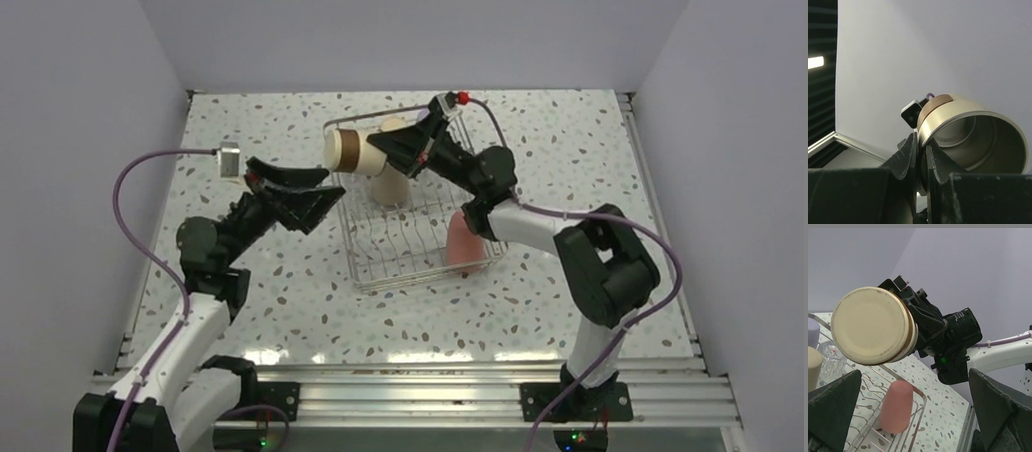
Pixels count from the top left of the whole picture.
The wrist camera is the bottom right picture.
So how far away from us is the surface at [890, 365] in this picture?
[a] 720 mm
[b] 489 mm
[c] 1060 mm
[a]
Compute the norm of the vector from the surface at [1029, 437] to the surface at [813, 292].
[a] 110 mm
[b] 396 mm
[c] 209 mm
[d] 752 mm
[d]
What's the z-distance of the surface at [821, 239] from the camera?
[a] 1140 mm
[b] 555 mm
[b]
